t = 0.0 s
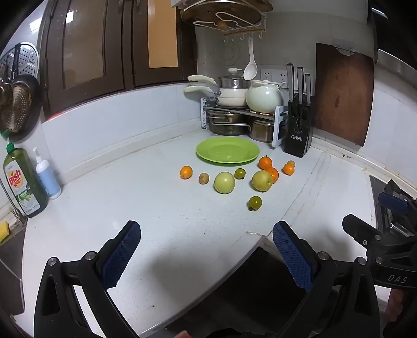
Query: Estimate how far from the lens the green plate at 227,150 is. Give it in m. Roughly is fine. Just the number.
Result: 0.57
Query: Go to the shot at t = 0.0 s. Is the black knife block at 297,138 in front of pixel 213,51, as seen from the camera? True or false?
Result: True.
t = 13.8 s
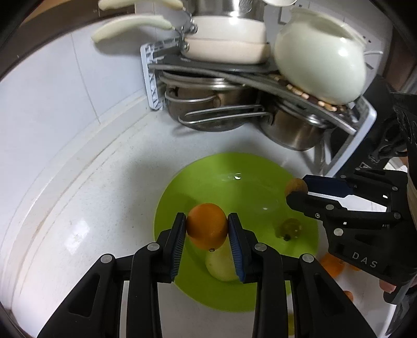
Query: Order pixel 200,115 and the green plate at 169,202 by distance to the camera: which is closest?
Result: green plate at 169,202
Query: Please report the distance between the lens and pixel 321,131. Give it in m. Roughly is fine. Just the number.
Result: 0.25
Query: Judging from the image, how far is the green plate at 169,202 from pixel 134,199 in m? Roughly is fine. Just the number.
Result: 0.06
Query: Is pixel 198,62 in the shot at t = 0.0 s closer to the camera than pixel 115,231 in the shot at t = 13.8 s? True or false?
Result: False.
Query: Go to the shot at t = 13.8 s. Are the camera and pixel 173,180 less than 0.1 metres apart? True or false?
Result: False.
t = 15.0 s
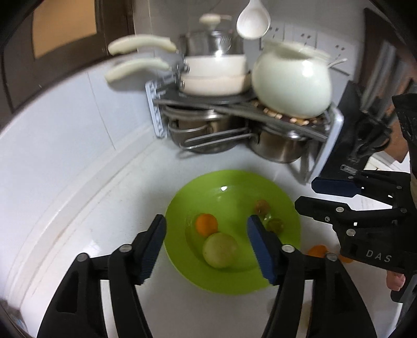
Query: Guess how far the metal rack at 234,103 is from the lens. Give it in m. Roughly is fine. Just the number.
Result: 0.28
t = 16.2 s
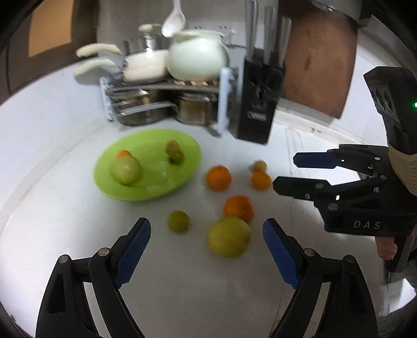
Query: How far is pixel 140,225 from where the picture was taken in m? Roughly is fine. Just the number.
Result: 0.10
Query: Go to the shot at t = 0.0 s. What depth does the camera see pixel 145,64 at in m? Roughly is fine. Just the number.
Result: 0.55
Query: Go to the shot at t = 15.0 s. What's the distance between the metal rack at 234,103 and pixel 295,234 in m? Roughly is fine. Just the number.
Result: 0.26
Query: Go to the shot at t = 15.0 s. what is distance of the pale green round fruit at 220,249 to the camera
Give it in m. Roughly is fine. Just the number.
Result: 0.18
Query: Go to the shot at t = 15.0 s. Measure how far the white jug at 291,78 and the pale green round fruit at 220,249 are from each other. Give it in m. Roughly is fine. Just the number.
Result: 0.26
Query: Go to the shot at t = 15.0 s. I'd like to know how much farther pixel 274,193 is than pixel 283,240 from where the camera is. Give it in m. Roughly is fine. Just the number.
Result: 0.06
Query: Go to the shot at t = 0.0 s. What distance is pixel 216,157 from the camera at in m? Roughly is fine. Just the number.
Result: 0.53
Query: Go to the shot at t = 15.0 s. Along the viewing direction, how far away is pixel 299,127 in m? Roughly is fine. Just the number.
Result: 0.23
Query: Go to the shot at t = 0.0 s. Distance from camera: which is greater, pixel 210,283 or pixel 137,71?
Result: pixel 137,71
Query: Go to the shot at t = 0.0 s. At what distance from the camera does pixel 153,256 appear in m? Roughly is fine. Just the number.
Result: 0.24
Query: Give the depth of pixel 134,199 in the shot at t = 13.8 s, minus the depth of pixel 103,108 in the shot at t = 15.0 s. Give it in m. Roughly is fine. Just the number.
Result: -0.05
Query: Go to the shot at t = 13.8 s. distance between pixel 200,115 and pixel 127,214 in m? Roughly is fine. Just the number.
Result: 0.18
